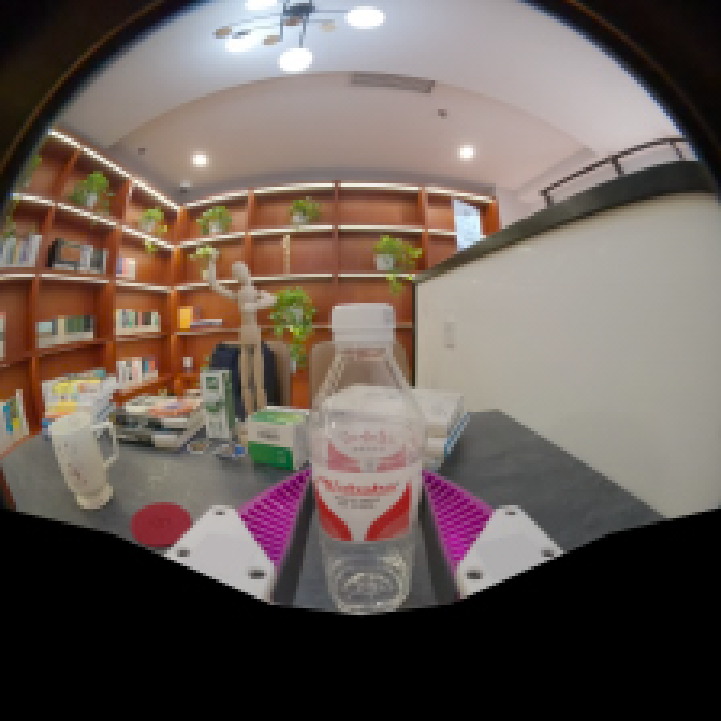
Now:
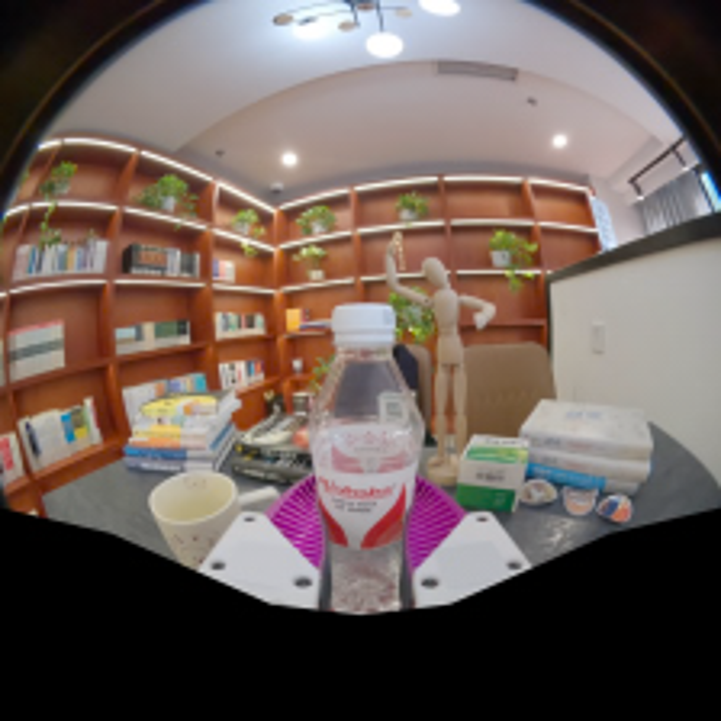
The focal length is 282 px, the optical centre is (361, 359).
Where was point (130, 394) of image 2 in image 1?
[47, 387]
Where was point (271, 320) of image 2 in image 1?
[166, 318]
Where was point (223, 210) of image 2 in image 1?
[134, 207]
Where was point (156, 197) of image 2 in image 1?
[82, 194]
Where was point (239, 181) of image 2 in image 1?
[153, 179]
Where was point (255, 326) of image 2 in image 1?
[151, 323]
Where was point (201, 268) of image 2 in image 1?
[107, 265]
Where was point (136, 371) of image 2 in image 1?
[52, 365]
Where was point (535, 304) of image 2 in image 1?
hidden
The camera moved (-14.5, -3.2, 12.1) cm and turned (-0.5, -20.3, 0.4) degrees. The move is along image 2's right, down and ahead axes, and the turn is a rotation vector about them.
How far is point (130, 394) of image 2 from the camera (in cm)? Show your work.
Same point in image 1: (47, 387)
Lens distortion: too large to triangulate
Estimated depth ≈ 115.6 cm
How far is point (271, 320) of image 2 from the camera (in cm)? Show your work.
Same point in image 1: (166, 318)
Lens distortion: too large to triangulate
Estimated depth ≈ 262.3 cm
